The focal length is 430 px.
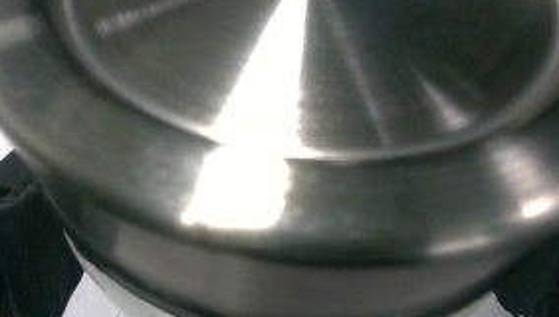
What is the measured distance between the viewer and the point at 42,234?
0.250ft

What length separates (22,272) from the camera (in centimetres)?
7.3

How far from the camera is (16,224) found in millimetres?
71

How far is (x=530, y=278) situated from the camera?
3.21 inches

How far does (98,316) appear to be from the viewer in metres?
0.169

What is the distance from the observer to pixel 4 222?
2.75 inches

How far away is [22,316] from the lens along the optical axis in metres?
0.076

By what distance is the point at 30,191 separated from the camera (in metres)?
0.074
